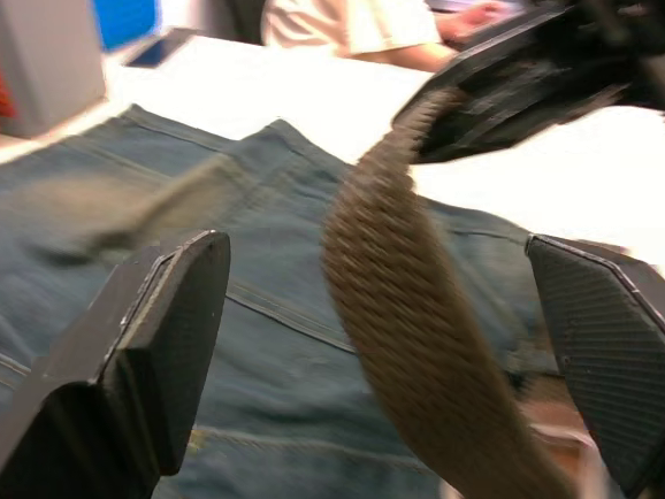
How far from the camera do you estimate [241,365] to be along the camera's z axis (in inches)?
9.03

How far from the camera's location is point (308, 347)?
0.24 metres

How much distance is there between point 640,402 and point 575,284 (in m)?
0.02

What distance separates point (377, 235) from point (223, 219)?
25.0cm

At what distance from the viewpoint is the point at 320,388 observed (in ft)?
0.72

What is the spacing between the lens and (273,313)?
258mm

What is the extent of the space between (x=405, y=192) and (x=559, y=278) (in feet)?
0.12

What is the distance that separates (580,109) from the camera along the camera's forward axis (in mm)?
160

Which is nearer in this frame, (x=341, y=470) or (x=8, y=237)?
(x=341, y=470)

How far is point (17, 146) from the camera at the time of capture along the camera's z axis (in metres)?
0.41

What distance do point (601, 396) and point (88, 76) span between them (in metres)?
0.51

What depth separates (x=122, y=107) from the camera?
48.9 cm

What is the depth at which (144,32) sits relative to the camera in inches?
24.71

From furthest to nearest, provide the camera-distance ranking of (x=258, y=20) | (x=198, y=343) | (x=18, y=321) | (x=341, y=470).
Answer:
(x=258, y=20) → (x=18, y=321) → (x=341, y=470) → (x=198, y=343)

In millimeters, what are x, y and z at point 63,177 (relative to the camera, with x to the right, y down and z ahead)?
(-217, -58, 372)

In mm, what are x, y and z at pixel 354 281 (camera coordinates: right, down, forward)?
(5, 6, 96)

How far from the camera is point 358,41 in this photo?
2.993 ft

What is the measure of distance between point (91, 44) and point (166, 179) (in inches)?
6.86

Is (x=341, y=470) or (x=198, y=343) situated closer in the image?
(x=198, y=343)

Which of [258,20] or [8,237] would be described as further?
[258,20]

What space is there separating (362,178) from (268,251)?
0.690 feet

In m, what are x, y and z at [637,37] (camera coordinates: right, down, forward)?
(0.097, -0.068, 0.142)

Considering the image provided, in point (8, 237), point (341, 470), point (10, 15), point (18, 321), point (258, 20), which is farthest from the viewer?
point (258, 20)
